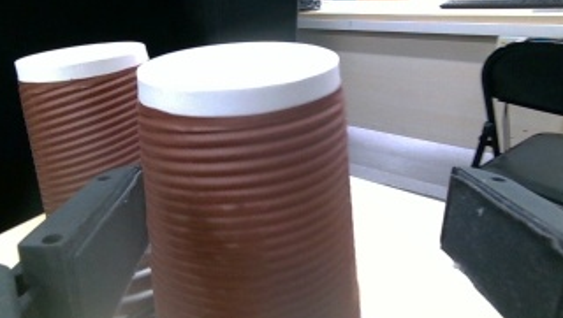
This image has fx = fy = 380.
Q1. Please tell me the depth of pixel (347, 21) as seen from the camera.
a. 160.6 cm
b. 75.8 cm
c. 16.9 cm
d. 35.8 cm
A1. a

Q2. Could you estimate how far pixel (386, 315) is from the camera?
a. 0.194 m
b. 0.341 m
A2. b

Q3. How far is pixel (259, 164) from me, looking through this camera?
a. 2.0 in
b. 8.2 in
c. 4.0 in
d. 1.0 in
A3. c

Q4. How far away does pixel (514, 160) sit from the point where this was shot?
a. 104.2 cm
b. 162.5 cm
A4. a

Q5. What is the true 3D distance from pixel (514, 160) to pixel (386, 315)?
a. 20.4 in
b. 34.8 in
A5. b

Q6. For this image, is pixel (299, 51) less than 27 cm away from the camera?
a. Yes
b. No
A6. a

